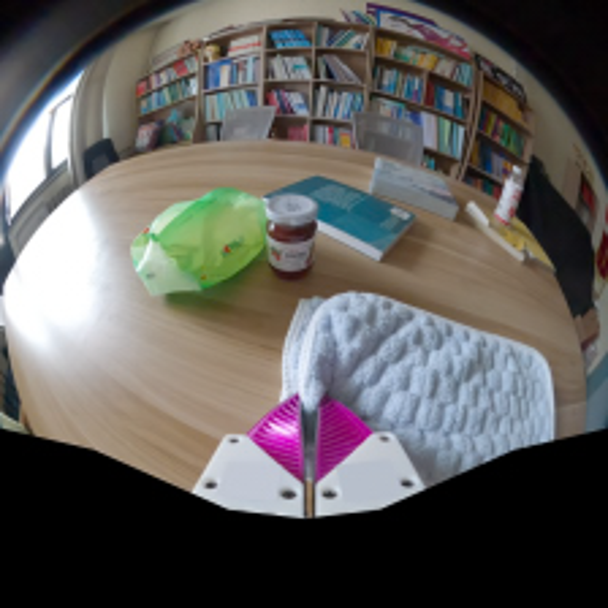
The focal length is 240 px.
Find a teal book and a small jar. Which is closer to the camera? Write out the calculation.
Teal book: at (365, 223), depth ≈ 35.6 cm
Small jar: at (291, 218), depth ≈ 23.1 cm
Compare the depths: 23.1 < 35.6
Closer to the camera: small jar
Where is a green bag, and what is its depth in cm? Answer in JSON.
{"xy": [194, 245], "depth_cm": 25.2}
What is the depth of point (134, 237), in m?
0.357
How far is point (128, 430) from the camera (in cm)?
15.6
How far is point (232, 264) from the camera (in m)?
0.273
